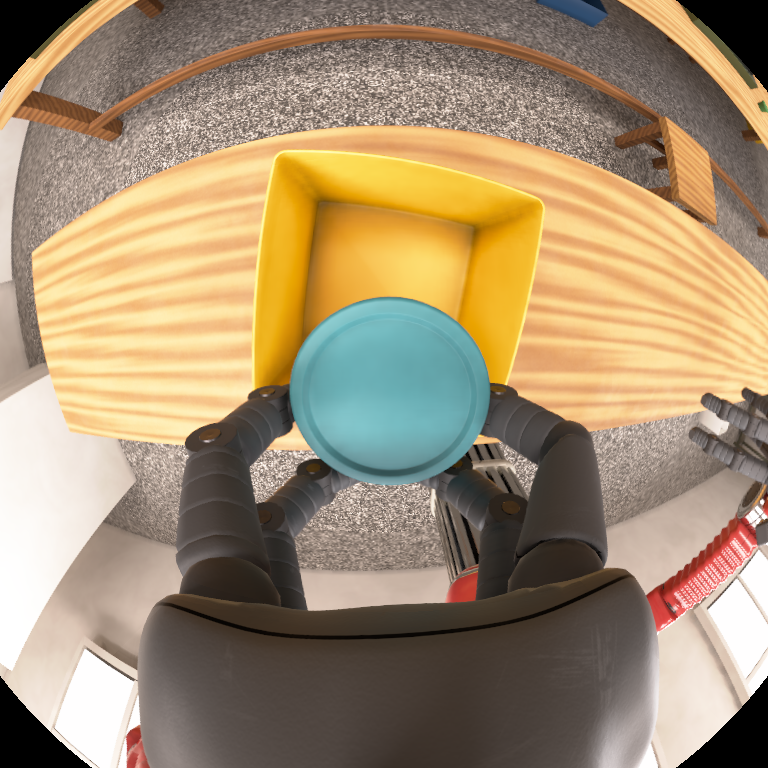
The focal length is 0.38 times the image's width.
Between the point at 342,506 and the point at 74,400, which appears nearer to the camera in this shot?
the point at 74,400

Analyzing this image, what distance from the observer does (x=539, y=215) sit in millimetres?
188

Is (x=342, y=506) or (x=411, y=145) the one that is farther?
(x=342, y=506)

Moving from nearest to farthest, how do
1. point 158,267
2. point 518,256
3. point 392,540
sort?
point 518,256 < point 158,267 < point 392,540

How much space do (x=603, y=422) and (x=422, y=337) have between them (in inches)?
23.31

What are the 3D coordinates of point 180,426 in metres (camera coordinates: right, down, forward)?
(-0.383, 0.080, 0.451)

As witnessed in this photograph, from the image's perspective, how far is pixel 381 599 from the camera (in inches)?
65.30

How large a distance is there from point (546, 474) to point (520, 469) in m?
1.760

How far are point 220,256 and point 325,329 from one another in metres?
0.377

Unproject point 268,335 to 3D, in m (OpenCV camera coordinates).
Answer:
(-0.106, -0.045, 0.251)

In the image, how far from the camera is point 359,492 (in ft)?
5.160

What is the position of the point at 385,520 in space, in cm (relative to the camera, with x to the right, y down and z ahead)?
(0.9, 84.7, 167.1)

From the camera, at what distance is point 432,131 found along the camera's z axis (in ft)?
0.954

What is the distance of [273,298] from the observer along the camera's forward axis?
0.806 feet

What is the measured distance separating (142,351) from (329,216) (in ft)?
1.312

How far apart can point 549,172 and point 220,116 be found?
4.813 ft

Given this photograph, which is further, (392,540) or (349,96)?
(392,540)

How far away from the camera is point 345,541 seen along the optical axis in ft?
5.736

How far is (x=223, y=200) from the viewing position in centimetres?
31.6

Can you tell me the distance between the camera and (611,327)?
0.402 metres

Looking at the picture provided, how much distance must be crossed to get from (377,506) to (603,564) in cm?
172.9

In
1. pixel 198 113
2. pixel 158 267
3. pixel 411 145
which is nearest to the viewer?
pixel 411 145

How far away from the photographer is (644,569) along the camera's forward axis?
1389mm
